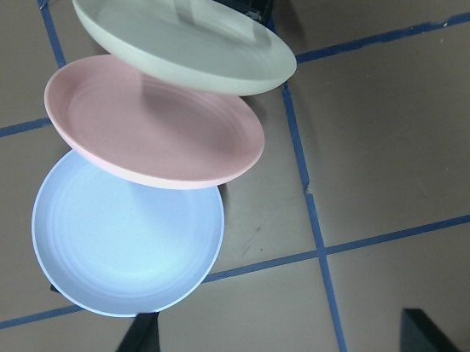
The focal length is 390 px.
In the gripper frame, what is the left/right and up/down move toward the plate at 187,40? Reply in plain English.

The sideways and vertical offset from the gripper's axis to the plate at 187,40 is 6.4 cm to the left and 16.0 cm up.

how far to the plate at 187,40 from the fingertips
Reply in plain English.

The plate at 187,40 lies roughly 27.0 cm from the fingertips.

